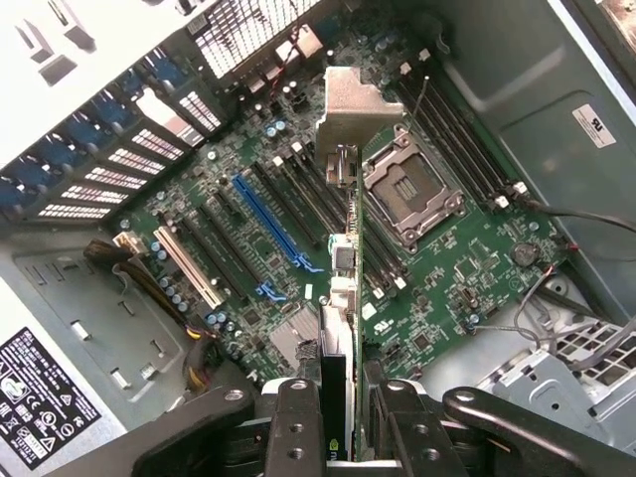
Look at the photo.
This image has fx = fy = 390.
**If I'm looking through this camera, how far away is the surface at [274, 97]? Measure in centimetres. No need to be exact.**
34

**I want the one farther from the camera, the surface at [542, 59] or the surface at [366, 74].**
surface at [366, 74]

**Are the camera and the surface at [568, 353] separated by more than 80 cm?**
No.

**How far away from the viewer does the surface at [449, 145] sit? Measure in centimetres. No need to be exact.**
35

